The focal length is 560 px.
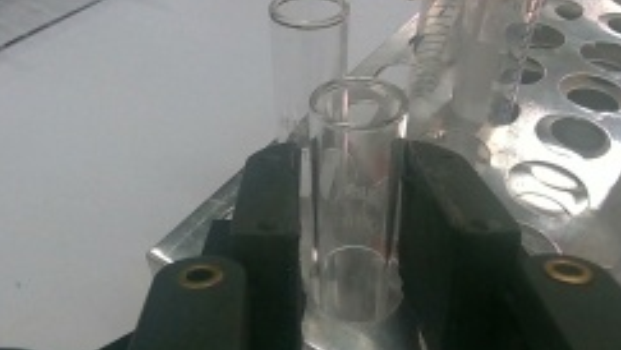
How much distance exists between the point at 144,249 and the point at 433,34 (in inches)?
4.98

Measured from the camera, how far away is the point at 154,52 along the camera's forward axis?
30.8 centimetres

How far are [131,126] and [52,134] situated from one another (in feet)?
0.116

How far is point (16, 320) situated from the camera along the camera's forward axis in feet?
0.598

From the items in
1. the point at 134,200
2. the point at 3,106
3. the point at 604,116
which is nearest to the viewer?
the point at 604,116

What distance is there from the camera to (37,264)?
0.200 metres

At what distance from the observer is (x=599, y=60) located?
6.76 inches

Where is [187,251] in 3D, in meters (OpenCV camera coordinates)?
(-0.023, 0.015, 0.105)

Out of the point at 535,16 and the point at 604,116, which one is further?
the point at 604,116

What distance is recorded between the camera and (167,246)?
0.106 meters

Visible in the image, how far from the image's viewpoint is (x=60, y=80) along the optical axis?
285 millimetres

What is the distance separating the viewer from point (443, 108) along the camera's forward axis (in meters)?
0.149

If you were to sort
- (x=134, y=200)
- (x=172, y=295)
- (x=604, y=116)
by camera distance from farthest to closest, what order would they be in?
(x=134, y=200)
(x=604, y=116)
(x=172, y=295)

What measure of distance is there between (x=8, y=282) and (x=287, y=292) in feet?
0.519

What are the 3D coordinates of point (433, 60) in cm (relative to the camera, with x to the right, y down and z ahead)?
(3.6, -3.4, 16.7)

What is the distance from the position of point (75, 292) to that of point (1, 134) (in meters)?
0.104

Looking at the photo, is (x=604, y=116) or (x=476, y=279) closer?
(x=476, y=279)

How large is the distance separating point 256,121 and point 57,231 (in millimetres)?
101

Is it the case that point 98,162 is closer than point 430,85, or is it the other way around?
point 430,85

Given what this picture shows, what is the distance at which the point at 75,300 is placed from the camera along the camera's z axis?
18.9cm

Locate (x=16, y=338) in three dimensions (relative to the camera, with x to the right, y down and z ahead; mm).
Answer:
(-95, 53, 178)

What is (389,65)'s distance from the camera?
0.166 m

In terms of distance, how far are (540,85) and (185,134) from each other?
0.157 metres
